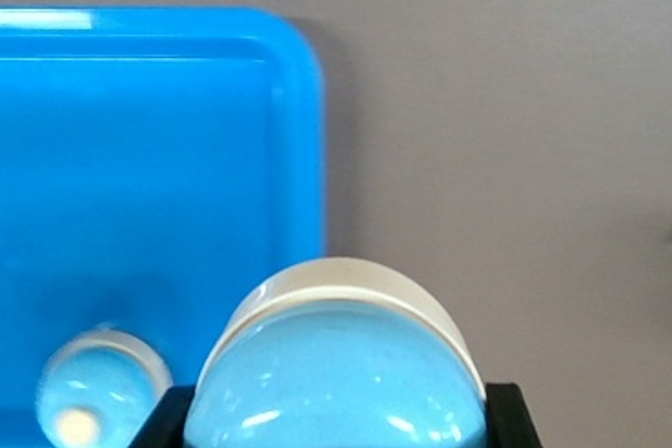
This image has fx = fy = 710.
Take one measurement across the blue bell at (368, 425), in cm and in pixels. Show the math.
Physical span ≈ 5.5 cm
Edges: (186, 425), (485, 425)
Span in pixels = 485 − 186 = 299 px
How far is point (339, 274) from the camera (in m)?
0.147
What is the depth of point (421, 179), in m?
0.363
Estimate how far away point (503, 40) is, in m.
0.351
